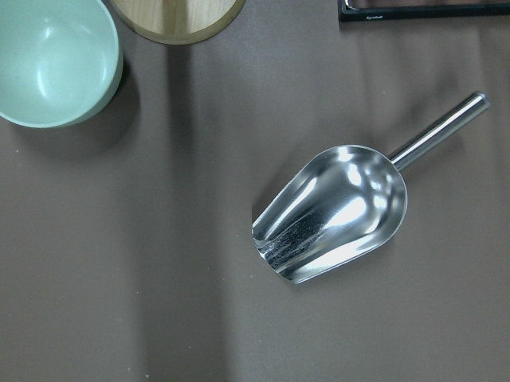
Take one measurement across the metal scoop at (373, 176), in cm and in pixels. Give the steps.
Physical size ~ 7.8 cm
Edges: (358, 146), (398, 226)
Apparent size = sqrt((398 - 358)**2 + (226 - 146)**2) = 89 px
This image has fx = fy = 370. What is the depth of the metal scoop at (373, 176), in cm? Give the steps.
Distance from the camera = focal length * physical size / apparent size = 370 * 7.8 / 89 = 32.4 cm
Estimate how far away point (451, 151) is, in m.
0.36
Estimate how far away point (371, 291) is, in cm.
35.9
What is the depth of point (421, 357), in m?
0.35
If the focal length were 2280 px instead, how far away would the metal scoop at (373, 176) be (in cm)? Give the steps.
Distance from the camera = focal length * physical size / apparent size = 2280 * 7.8 / 89 = 199.8 cm
